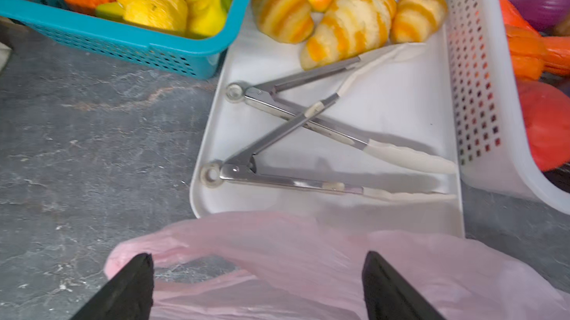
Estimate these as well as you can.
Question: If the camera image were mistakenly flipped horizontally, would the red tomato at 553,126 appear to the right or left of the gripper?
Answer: left

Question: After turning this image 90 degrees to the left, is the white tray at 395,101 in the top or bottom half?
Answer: top

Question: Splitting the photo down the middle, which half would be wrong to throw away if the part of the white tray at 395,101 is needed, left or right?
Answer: right

